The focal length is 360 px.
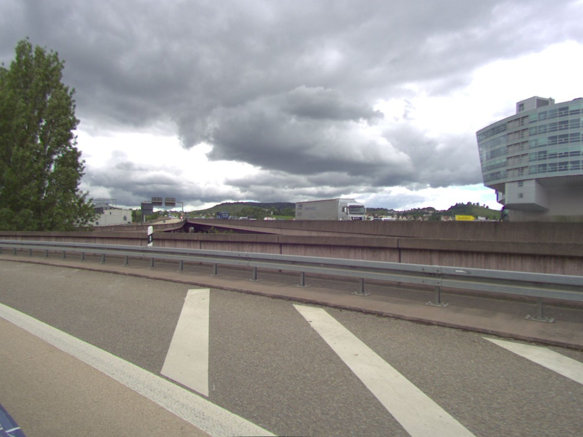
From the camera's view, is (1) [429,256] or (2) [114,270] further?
(2) [114,270]

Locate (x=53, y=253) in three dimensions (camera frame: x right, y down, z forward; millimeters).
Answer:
(-10394, 1491, 15315)

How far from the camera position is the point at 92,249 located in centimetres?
1151

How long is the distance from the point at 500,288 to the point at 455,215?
4976cm

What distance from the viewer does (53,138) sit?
3028cm

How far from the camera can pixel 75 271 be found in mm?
10676

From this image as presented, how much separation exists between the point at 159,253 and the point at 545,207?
35772 mm

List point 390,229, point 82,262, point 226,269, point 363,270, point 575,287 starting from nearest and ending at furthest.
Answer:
point 575,287, point 363,270, point 226,269, point 82,262, point 390,229

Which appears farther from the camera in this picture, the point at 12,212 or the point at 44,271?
the point at 12,212

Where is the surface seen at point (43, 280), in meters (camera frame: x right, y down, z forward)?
(-6.56, 1.58, 9.26)

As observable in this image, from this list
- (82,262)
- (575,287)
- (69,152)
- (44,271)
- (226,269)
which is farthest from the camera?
(69,152)

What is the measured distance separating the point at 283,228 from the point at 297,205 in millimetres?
18566

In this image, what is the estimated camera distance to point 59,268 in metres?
11.4

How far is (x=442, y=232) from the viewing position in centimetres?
1844

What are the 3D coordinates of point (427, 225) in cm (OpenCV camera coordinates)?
(711, 34, 1946)

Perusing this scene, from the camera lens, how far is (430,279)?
560 cm

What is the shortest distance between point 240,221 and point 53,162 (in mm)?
30161

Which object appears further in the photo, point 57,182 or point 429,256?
point 57,182

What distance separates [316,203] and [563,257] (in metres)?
45.8

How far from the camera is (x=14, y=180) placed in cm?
2792

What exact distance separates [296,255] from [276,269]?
1.41 meters

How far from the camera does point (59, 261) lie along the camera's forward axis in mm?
12998

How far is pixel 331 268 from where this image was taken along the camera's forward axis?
676cm
